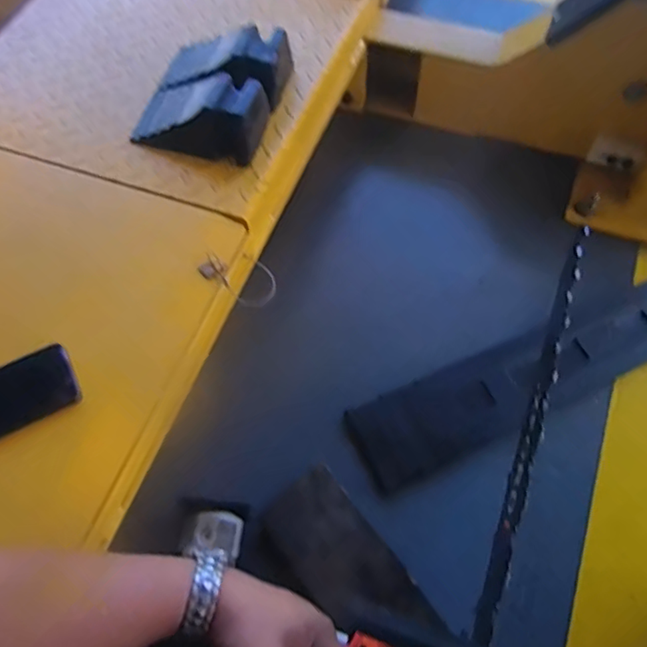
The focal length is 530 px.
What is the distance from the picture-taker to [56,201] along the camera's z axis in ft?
2.31

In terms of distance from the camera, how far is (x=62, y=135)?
0.75 meters

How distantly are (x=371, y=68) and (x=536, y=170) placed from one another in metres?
0.33

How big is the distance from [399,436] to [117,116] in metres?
0.59

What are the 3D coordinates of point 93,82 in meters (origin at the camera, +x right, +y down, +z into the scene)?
(-0.329, -0.342, 0.798)

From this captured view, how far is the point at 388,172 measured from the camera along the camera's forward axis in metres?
0.99

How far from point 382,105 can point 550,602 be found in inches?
32.91

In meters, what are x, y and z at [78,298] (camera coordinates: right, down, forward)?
(-0.315, -0.029, 0.691)

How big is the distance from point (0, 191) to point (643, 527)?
2.963 feet

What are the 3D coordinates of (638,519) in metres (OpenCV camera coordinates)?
(0.380, 0.237, 0.615)

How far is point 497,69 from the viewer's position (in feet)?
2.83

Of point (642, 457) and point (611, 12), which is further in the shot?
point (611, 12)

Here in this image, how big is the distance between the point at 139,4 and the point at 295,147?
0.36m

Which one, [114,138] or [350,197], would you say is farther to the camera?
[350,197]

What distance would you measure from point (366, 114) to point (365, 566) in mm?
777

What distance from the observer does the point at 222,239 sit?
662 mm

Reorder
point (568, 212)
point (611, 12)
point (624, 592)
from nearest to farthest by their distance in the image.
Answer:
point (624, 592) < point (611, 12) < point (568, 212)

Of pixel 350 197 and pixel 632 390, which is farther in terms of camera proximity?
pixel 350 197

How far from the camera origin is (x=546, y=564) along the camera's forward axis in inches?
23.07

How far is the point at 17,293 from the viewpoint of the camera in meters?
0.69

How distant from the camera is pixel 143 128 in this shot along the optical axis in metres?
0.72

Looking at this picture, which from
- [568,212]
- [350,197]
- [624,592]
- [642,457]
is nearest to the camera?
[624,592]

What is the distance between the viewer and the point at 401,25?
93.4 cm
